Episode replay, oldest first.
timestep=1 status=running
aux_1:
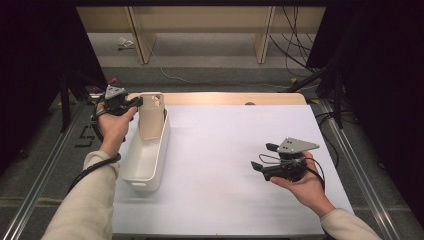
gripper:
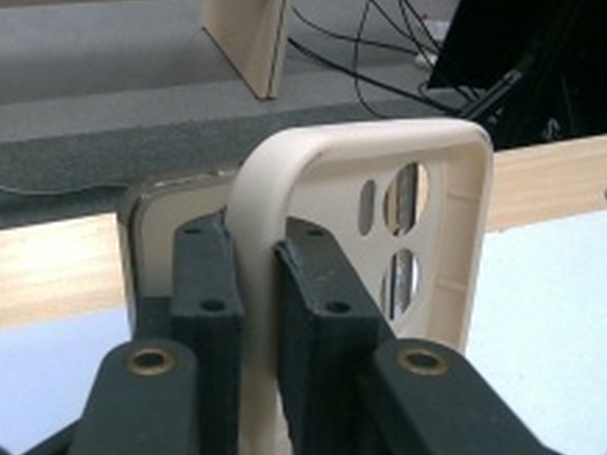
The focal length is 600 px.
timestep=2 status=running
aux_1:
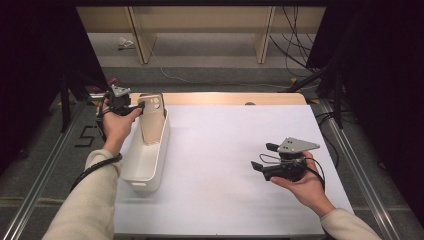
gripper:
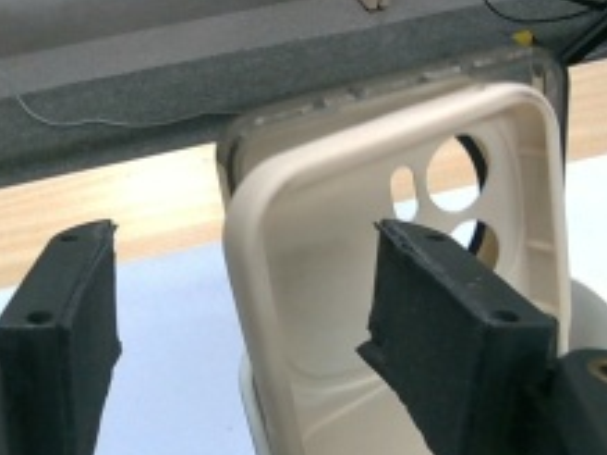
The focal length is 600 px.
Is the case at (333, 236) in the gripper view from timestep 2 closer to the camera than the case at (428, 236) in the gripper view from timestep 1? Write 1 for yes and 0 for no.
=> 1
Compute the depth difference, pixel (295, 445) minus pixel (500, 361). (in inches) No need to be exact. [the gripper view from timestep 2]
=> Approximately 2 inches
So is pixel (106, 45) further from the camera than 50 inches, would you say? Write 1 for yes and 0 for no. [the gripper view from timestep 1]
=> 1
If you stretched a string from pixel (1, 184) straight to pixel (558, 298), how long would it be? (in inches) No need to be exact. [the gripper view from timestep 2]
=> Approximately 51 inches
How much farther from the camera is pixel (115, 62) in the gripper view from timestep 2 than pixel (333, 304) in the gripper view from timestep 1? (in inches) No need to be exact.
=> 58 inches
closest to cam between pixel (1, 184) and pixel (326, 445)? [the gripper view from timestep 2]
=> Pixel (326, 445)
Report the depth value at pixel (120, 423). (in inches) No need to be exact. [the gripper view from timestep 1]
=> Approximately 2 inches
